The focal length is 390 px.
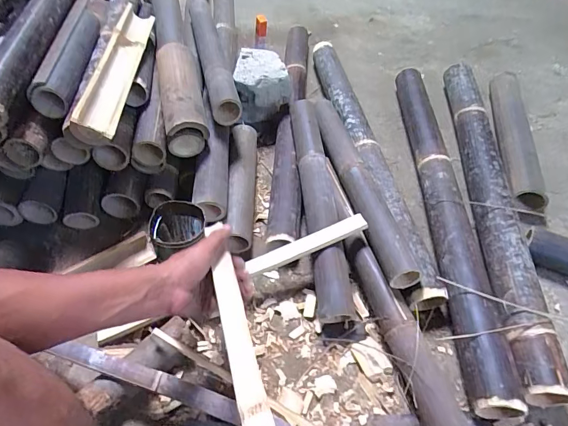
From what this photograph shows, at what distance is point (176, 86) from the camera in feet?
2.554

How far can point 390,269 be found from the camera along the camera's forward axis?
639mm

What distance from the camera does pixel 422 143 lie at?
0.862m

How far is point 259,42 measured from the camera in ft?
4.437

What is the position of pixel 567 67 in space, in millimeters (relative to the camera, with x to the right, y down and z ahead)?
(759, -393, 1113)

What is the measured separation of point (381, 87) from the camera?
1105 millimetres

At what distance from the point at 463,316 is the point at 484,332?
0.040 m

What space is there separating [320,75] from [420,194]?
495 mm

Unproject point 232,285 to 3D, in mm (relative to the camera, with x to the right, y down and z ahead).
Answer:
(-68, 93, 514)

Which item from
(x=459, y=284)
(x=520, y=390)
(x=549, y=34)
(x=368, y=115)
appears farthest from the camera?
(x=549, y=34)

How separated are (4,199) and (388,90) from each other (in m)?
0.955

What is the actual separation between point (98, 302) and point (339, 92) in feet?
2.528

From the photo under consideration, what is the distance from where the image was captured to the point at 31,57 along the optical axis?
629 mm

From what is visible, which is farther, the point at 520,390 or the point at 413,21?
the point at 413,21

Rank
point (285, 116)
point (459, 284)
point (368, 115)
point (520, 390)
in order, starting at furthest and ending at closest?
point (368, 115) > point (285, 116) > point (459, 284) > point (520, 390)

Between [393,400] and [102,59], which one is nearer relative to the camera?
[393,400]

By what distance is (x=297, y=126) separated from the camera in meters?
0.882

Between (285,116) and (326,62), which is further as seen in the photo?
(326,62)

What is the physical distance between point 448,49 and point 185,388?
1131 millimetres

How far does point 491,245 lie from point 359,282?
0.756 feet

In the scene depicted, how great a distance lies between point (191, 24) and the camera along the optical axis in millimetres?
1135

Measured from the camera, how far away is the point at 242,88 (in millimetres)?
908

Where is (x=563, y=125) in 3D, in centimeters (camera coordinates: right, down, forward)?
(64.8, -20.8, 97.2)
